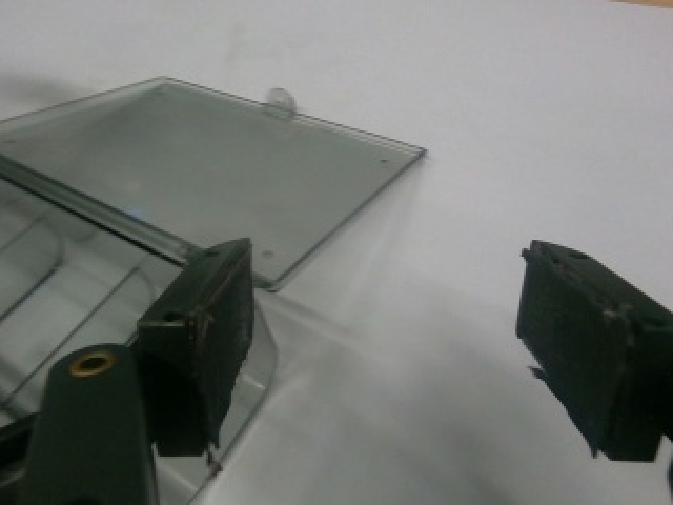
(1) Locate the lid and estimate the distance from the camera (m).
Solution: x=202, y=173, 0.239 m
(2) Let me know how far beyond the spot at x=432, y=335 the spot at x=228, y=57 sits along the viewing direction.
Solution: 0.140 m
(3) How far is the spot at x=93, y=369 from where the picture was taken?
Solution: 0.069 m
